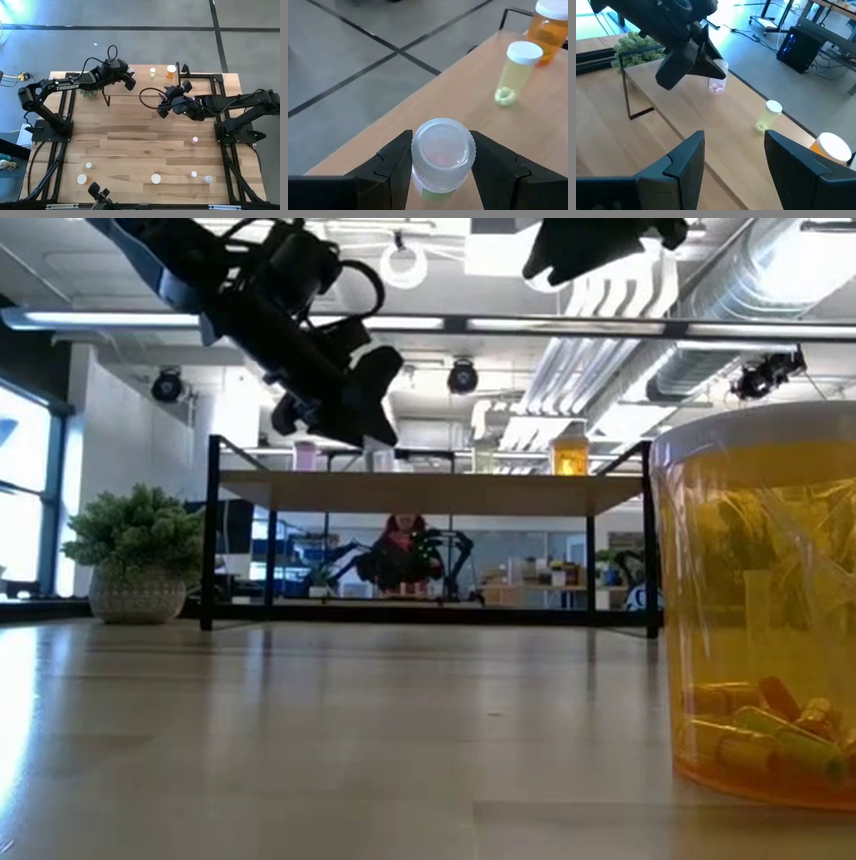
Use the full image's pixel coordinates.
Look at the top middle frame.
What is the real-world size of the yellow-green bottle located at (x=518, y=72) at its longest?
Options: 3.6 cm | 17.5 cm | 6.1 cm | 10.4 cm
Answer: 6.1 cm
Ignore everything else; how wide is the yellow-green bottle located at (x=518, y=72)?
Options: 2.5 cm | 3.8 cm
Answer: 2.5 cm
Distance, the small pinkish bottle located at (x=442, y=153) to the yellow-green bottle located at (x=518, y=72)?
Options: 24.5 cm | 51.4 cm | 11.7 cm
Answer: 11.7 cm
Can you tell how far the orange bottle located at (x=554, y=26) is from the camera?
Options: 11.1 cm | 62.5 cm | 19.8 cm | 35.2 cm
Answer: 19.8 cm
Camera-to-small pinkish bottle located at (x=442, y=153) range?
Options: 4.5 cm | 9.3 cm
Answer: 9.3 cm
